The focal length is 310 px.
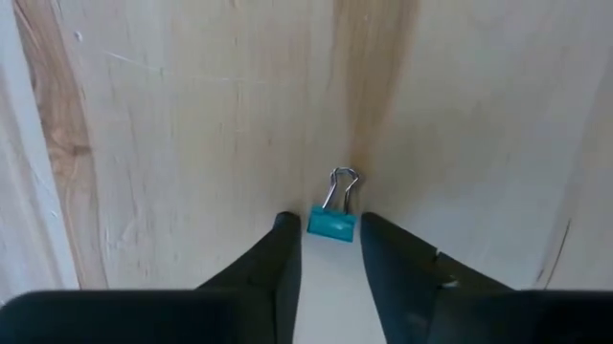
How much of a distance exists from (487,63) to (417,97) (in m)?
0.022

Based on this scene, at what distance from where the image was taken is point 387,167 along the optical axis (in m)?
0.103

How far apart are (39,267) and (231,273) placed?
0.338 ft

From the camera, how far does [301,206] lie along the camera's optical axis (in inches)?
4.24

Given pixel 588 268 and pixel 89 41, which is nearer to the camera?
pixel 89 41

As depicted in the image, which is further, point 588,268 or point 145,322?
point 588,268

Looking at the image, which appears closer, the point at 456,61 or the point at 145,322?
the point at 145,322

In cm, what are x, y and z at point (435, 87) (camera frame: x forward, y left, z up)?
(9.4, -3.9, 2.7)

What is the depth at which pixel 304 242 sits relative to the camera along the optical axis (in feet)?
0.369

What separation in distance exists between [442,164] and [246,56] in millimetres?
71

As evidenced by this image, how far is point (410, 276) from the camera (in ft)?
0.227

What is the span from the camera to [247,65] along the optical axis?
9.3 cm

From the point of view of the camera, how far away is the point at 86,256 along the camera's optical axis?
0.116 m

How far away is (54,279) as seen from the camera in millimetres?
119

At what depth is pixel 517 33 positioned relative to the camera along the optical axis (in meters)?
0.089

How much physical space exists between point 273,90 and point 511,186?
85mm

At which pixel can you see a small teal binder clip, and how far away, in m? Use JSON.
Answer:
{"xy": [332, 222], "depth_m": 0.104}

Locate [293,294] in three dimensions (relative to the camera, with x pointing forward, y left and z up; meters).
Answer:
(0.081, 0.004, -0.031)
